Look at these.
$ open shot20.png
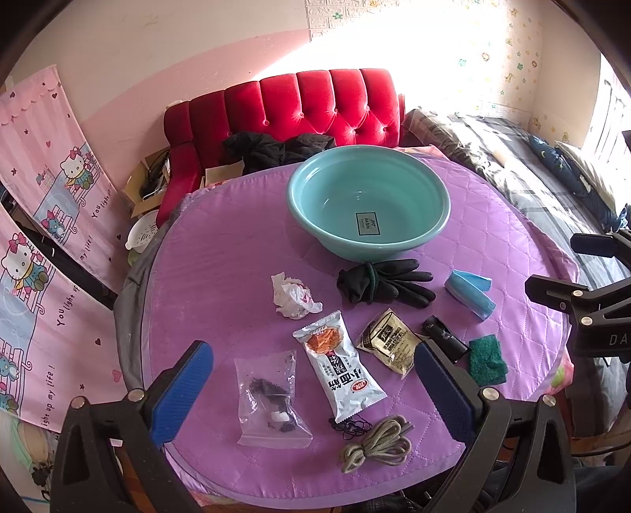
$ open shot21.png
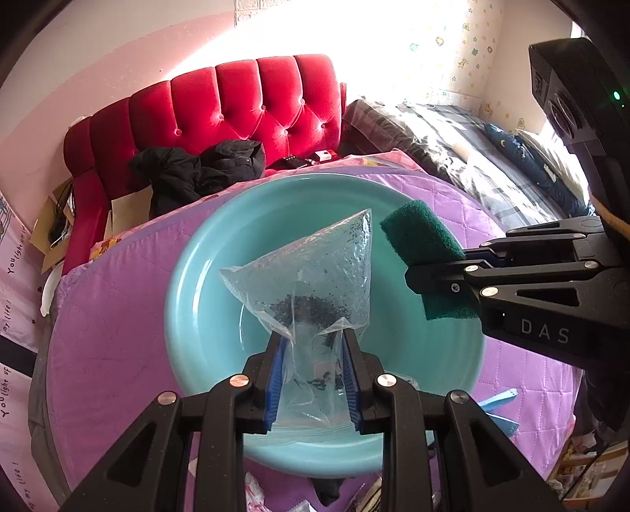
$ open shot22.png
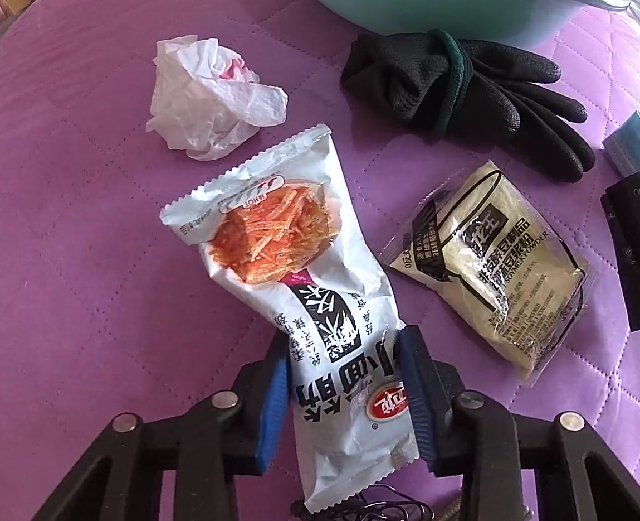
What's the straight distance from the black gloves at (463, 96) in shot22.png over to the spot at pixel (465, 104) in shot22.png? 0.5 cm
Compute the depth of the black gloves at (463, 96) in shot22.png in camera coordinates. 13.6 cm
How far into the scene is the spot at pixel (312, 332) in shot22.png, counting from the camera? 11.1 cm
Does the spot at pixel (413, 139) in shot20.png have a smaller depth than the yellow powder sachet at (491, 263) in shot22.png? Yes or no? No
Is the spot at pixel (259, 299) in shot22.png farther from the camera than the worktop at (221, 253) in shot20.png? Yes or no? No
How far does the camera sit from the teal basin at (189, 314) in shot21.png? 17.7 cm
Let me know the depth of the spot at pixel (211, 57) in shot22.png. 10.5 cm
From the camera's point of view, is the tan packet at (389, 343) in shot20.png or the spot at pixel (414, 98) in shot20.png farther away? The spot at pixel (414, 98) in shot20.png
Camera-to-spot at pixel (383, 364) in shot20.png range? 31.2 cm
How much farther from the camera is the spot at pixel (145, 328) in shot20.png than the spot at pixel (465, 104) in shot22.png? 21.6 cm
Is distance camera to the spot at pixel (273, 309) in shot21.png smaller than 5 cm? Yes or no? No
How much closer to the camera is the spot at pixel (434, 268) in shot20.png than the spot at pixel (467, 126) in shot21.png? 75.2 cm
